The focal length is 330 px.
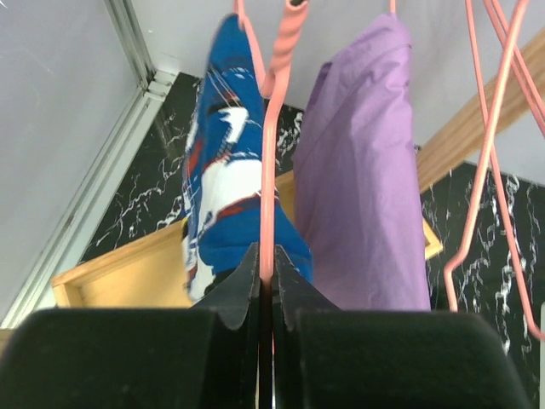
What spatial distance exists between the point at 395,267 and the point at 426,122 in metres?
0.482

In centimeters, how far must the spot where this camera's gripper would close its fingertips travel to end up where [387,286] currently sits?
12.2

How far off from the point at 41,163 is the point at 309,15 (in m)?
0.466

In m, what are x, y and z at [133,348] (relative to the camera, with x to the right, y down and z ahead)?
(-0.013, 0.013, 0.031)

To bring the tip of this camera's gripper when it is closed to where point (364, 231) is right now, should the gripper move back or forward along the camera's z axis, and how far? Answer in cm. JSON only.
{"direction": "forward", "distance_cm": 11.0}

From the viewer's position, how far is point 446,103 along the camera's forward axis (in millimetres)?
564

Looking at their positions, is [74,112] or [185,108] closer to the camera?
[74,112]

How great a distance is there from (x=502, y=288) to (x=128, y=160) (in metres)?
0.718

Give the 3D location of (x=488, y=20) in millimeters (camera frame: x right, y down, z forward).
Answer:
(275, -239, 421)

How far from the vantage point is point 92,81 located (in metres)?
0.555

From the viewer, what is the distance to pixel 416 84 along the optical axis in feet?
1.795

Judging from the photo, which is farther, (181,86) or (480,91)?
(181,86)

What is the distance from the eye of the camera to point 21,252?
0.528 meters

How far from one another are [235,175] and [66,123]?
1.505 feet

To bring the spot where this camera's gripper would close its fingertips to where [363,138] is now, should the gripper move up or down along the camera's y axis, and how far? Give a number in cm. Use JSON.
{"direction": "up", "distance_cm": 7.6}

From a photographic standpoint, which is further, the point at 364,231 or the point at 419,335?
the point at 364,231

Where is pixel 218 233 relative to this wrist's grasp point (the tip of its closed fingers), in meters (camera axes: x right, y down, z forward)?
(-0.031, -0.004, 0.049)

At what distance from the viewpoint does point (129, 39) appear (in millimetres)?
597

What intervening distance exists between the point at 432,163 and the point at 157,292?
1.478 ft

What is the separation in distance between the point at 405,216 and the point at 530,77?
0.606 feet

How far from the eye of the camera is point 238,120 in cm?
23.3

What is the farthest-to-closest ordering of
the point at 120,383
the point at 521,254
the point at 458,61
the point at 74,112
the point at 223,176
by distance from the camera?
the point at 521,254
the point at 74,112
the point at 458,61
the point at 223,176
the point at 120,383

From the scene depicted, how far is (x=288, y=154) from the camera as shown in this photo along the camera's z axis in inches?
25.29

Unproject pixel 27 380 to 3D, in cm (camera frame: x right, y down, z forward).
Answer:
(-2.2, 1.5, 2.9)

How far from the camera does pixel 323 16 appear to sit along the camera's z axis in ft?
1.594

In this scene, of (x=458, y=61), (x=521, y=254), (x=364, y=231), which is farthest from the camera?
(x=521, y=254)

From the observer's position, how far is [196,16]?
549mm
